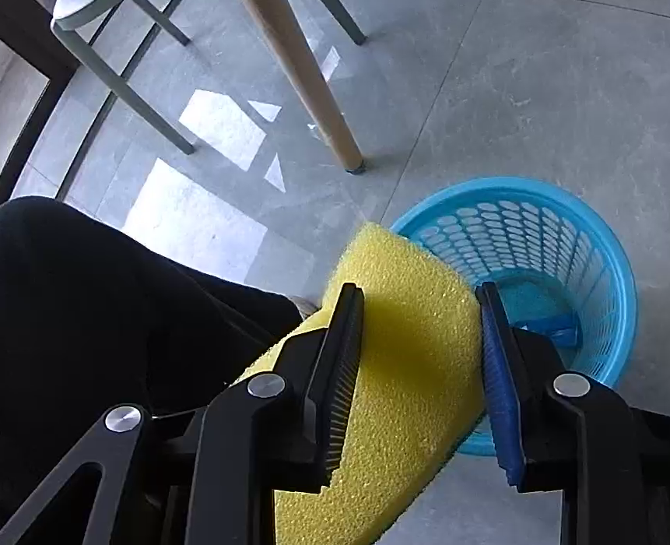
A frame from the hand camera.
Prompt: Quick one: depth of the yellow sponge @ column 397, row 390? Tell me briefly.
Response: The distance from the camera to the yellow sponge @ column 397, row 390 is 4.5 inches.

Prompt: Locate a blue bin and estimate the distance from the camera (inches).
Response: column 607, row 265, 15.6 inches

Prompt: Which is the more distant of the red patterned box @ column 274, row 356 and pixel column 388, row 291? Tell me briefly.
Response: I don't see any red patterned box in this image.

